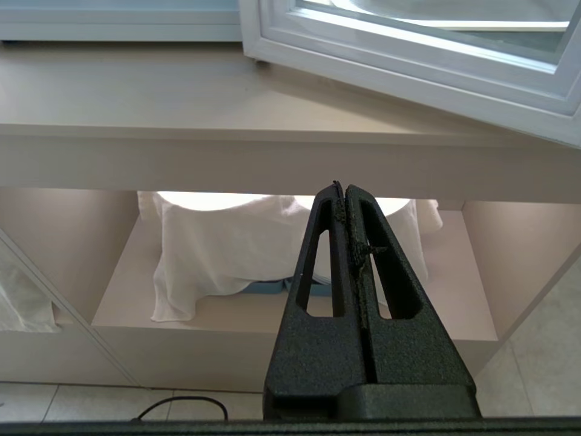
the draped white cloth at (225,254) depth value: 29.2 inches.
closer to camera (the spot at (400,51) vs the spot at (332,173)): The spot at (400,51).
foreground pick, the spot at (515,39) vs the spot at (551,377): The spot at (515,39).
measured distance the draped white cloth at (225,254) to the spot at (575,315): 45.8 inches.
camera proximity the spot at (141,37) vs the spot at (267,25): The spot at (267,25).
